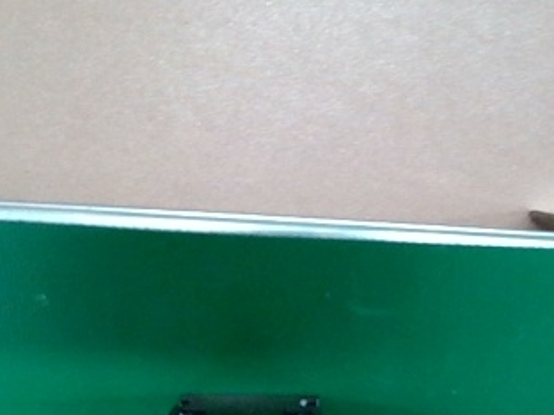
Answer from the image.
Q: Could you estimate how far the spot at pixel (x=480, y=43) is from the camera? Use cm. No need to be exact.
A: about 21cm
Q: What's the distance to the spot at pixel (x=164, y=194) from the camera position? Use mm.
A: about 217mm
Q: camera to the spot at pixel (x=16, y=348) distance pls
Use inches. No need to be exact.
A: about 6in
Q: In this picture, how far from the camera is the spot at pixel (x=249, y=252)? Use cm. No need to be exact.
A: about 15cm
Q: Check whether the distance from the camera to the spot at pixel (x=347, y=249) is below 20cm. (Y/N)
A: Y
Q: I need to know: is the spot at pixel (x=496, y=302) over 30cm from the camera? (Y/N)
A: N
